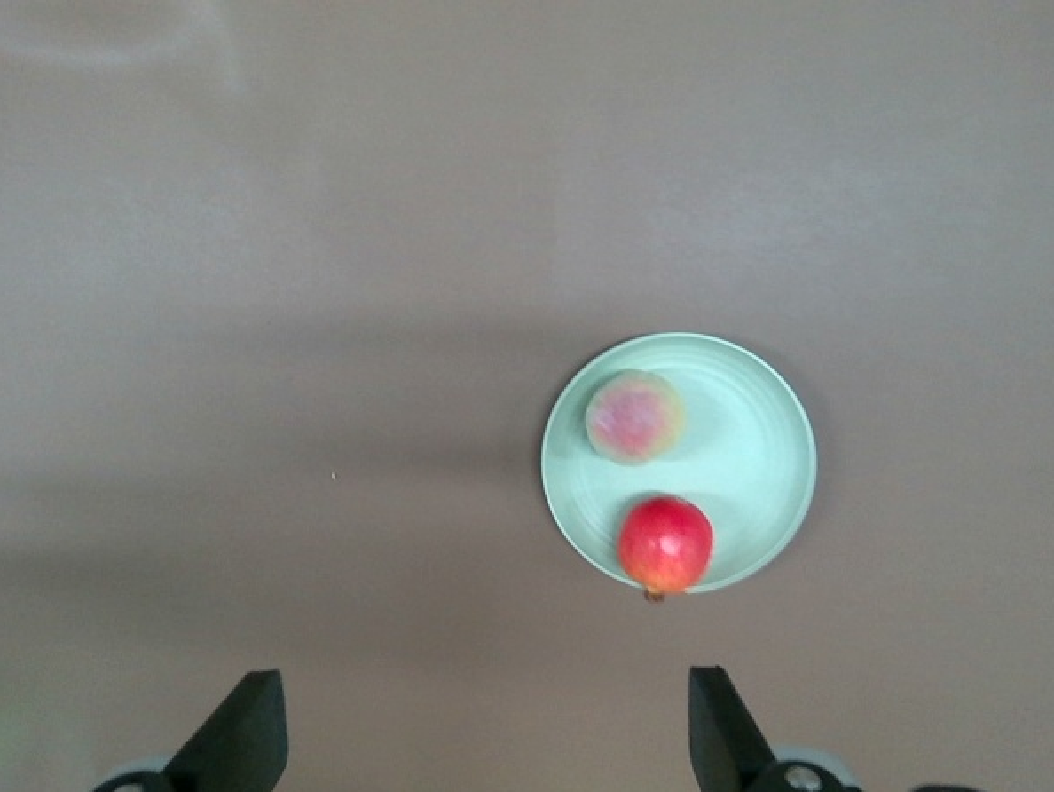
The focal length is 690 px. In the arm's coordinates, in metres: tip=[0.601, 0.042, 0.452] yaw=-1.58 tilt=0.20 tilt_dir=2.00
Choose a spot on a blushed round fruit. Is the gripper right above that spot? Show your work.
Blushed round fruit: pixel (637, 416)
Going straight down, the gripper lands at: (603, 406)
Offset right in the image ≈ 0.027 m
Offset up in the image ≈ -0.007 m
Image right, in the arm's axes = (cos(yaw), sin(yaw)) = (cos(-1.58), sin(-1.58)) = (-0.009, -1.000)
Image up, in the arm's axes = (-sin(yaw), cos(yaw)) = (1.000, -0.009)
Move = offset right × image right + offset up × image up = 0.027 × (-0.009, -1.000) + (-0.007) × (1.000, -0.009) = (-0.007, -0.027) m
Goal = tip + move = (0.601, 0.042) + (-0.007, -0.027) = (0.594, 0.015) m
Length of the move = √((-0.007)² + (-0.027)²) = 0.028 m
Lined up (within 0.02 m)? 0.028 ≥ 0.02, so no
